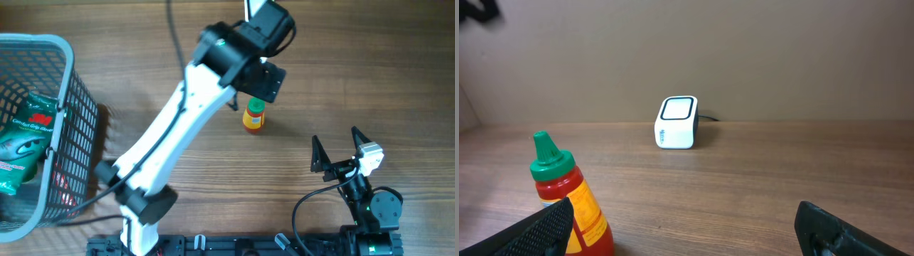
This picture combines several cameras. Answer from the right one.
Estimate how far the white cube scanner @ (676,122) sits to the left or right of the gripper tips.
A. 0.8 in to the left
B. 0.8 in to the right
A
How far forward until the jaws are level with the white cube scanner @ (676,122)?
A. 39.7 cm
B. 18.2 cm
A
